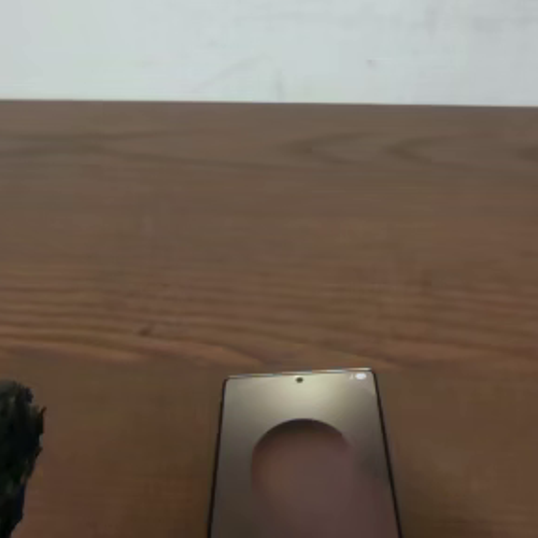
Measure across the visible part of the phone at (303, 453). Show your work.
True size: about 7.7 cm
Opposite edges: (217, 453), (387, 453)
Size in pixels = 387 - 217 = 170 px
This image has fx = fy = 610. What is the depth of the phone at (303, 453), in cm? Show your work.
Depth = focal length * true size / size in pixels = 610 * 7.7 / 170 = 27.6 cm
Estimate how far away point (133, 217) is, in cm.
43.5
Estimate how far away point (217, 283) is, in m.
0.374
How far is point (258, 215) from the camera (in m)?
0.437
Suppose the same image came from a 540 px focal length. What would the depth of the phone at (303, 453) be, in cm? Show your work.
Depth = focal length * true size / size in pixels = 540 * 7.7 / 170 = 24.5 cm
